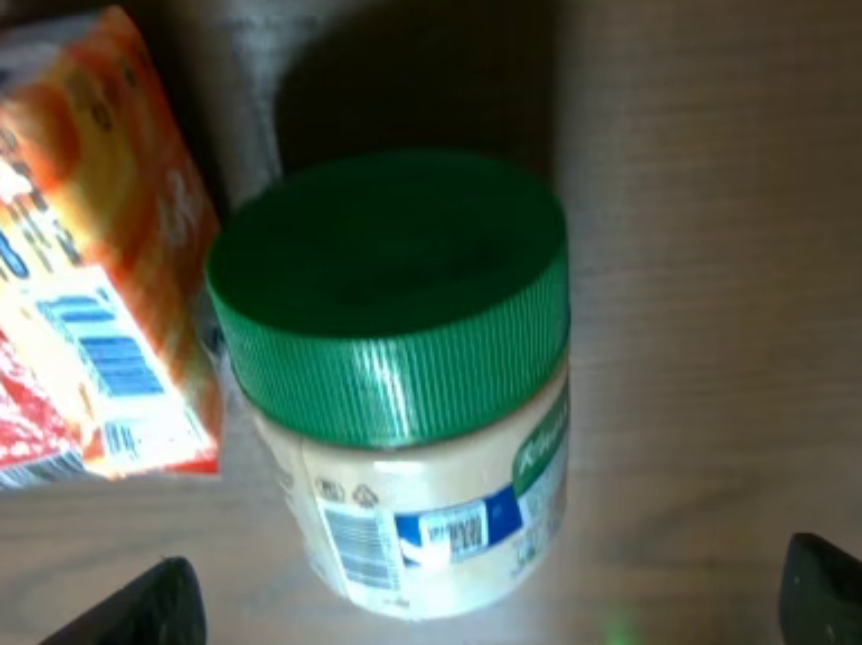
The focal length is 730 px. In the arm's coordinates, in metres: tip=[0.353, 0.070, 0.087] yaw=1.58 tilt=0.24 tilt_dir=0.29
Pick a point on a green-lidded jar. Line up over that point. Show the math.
Green-lidded jar: pixel (388, 265)
Going straight down, the gripper lands at: (461, 424)
Gap right in the picture ≈ -0.011 m
Gap up in the picture ≈ 0.021 m
Picture right, in the arm's axes = (cos(yaw), sin(yaw)) = (cos(1.58), sin(1.58)) = (-0.009, 1.000)
Picture up, in the arm's axes = (-sin(yaw), cos(yaw)) = (-1.000, -0.009)
Move = gap right × picture right + gap up × picture up = -0.011 × (-0.009, 1.000) + 0.021 × (-1.000, -0.009) = (-0.021, -0.011) m
Target = tip + move = (0.353, 0.070) + (-0.021, -0.011) = (0.332, 0.059) m
Distance to move = √((-0.021)² + (-0.011)²) = 0.024 m
Lined up already (within 0.02 m)? 0.024 ≥ 0.02, so no
